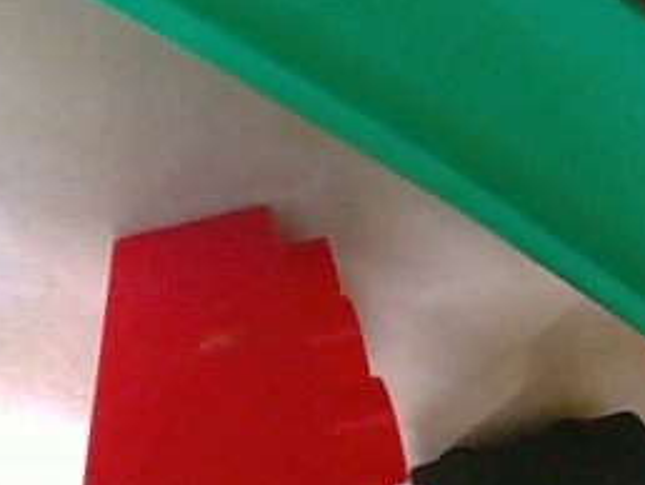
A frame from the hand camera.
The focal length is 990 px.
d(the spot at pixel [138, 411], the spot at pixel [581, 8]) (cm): 5
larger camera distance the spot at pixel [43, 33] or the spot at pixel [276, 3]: spot at pixel [43, 33]
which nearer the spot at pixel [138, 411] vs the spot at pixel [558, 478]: spot at pixel [138, 411]
